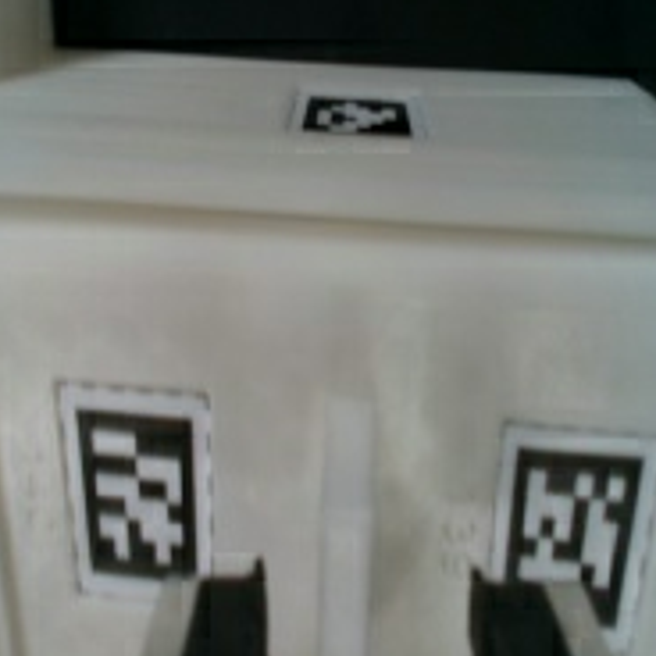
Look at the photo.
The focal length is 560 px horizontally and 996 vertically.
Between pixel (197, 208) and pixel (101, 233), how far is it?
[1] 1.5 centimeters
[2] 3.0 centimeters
[1]

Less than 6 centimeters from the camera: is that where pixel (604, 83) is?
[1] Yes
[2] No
[2]

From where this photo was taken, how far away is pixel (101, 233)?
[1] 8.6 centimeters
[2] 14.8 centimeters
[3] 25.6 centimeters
[1]

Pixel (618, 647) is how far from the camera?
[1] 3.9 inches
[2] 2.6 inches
[1]

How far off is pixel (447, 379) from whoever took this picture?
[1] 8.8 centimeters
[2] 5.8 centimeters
[1]

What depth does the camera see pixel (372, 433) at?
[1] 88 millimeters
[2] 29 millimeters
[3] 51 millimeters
[1]

